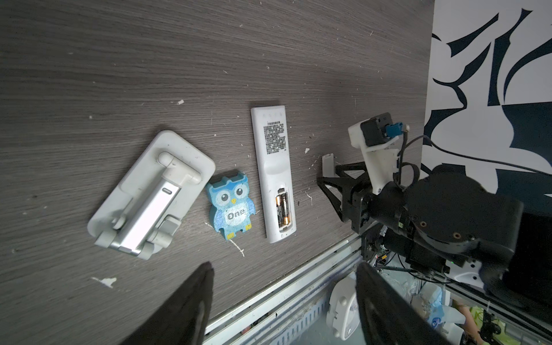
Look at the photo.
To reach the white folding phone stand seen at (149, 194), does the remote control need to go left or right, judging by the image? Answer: left
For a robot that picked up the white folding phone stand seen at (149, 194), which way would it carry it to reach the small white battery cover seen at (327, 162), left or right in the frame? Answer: right
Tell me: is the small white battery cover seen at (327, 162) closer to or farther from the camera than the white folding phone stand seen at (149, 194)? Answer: farther
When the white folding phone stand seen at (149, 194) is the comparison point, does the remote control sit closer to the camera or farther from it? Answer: farther
